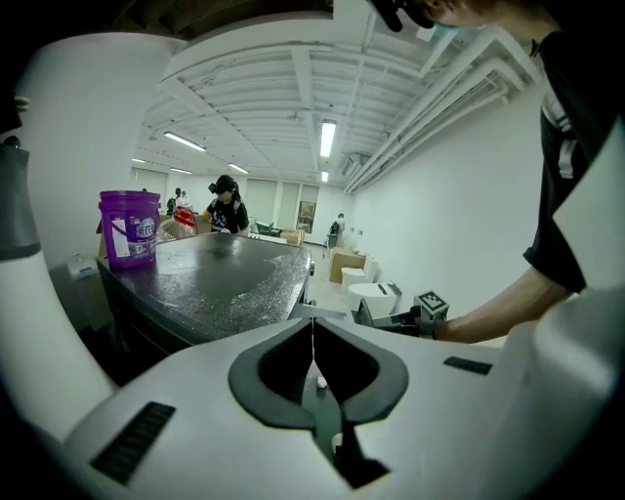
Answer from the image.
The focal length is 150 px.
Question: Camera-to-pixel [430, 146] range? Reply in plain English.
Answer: The image puts pixel [430, 146] at a depth of 1.42 meters.

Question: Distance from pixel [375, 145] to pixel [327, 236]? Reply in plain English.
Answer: Going straight from pixel [327, 236] to pixel [375, 145] covers 2.87 meters.

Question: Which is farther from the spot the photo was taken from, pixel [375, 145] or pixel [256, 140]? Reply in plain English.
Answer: Of pixel [375, 145] and pixel [256, 140], the more remote from the camera is pixel [256, 140].

